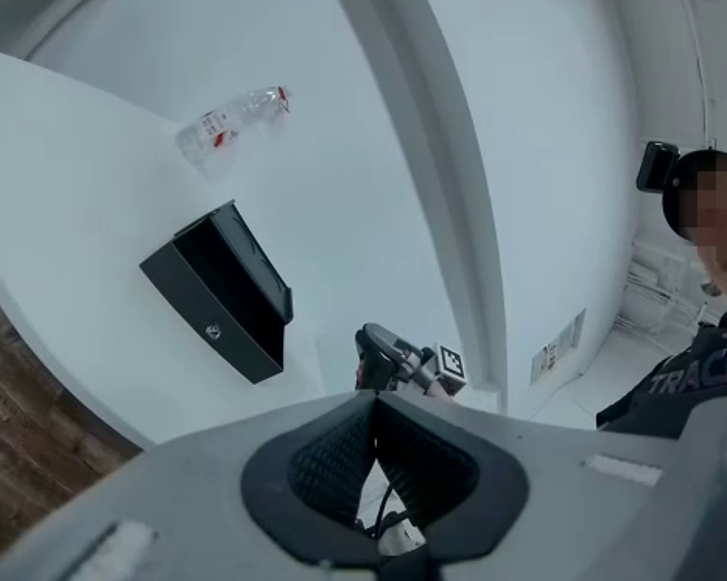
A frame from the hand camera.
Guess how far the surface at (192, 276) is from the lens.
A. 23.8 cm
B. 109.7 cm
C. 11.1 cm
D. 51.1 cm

A.

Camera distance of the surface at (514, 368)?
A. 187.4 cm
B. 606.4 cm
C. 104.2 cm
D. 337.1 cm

C.

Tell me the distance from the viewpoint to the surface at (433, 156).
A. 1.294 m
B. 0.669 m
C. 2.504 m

B.

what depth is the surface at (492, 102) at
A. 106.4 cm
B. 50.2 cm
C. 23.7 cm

B.

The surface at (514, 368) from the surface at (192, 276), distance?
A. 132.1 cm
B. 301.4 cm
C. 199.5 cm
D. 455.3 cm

A.

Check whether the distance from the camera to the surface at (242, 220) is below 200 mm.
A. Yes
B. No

B.

